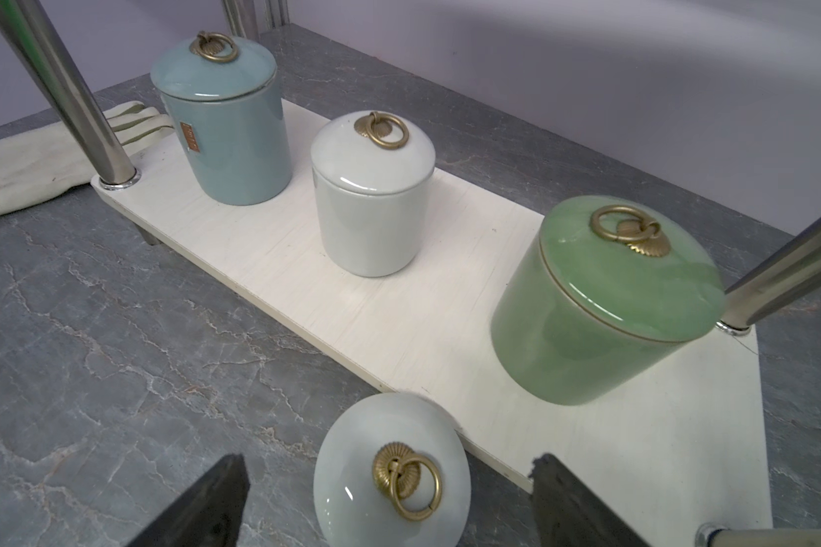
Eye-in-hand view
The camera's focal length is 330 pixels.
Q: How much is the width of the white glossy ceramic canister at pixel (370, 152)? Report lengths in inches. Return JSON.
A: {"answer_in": 2.6}
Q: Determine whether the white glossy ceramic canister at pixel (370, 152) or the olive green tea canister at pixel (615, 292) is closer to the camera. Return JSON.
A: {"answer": "olive green tea canister"}
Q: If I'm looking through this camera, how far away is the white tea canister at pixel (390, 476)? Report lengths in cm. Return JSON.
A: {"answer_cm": 14.5}
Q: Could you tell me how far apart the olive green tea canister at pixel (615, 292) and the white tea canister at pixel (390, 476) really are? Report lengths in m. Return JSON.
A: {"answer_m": 0.119}
